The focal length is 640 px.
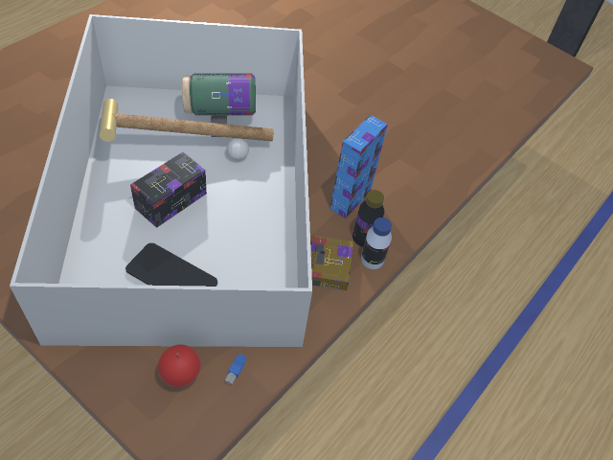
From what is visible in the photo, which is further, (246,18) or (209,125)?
(246,18)

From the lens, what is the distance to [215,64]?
1.308 meters

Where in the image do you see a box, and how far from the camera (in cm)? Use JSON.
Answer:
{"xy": [330, 262], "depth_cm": 109.6}

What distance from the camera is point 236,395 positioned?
967 mm

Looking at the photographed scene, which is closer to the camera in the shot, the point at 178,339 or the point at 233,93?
the point at 178,339

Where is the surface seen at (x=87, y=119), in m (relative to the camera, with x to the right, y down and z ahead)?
(-0.407, -0.206, 1.204)

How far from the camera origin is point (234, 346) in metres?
1.015

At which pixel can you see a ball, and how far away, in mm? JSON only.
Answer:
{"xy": [238, 149], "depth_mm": 1220}

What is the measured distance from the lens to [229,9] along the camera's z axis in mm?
1553

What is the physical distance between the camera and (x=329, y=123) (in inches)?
52.91

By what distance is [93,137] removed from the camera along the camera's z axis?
125.1cm

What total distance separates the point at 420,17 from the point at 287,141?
0.578 metres

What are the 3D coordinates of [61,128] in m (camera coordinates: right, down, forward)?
(-0.394, -0.163, 1.045)

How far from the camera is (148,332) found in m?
0.967

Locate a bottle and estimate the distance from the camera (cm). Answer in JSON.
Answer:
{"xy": [376, 243], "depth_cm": 107.0}

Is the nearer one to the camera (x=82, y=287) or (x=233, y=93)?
(x=82, y=287)

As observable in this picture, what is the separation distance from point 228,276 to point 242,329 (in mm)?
144

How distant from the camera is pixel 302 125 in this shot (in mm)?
1100

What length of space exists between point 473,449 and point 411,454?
0.618 ft

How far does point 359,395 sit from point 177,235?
100.1 centimetres
